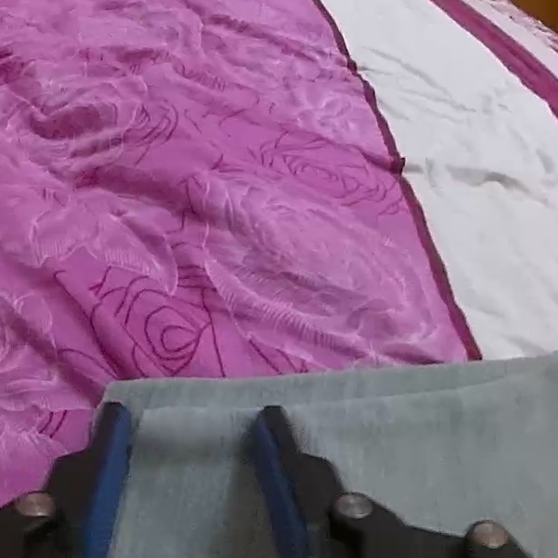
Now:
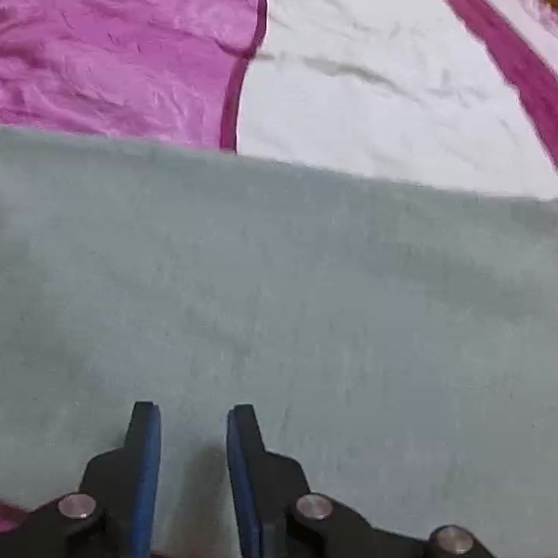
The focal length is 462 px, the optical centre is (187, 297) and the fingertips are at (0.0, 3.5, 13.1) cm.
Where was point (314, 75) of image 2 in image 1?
[464, 188]
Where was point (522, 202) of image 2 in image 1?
out of view
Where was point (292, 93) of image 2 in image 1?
[463, 221]
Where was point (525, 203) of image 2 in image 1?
out of view
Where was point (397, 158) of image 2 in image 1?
out of view
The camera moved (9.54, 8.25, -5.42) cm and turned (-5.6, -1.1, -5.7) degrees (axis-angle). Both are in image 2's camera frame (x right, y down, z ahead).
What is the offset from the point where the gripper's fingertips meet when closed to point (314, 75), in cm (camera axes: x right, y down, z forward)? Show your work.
Match in image 1: (464, 188)
Lens distortion: too large to triangulate
Estimated depth ≈ 28.7 cm
Right of the camera ≈ 8.9 cm
Down from the camera ≈ -15.5 cm
From the fingertips = (right, down, depth) - fingertips = (8.9, -15.5, 28.7) - (0.0, 3.5, 13.1) = (8.9, -19.0, 15.6) cm
Between the fingers? no
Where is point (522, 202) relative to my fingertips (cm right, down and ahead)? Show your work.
Match in image 1: out of view, so can't triangulate
Estimated depth ≈ 22.5 cm
Right of the camera ≈ 20.7 cm
Down from the camera ≈ -5.8 cm
From the fingertips = (right, down, depth) - fingertips = (20.7, -5.8, 22.5) - (0.0, 3.5, 13.1) = (20.7, -9.3, 9.4) cm
Between the fingers? no
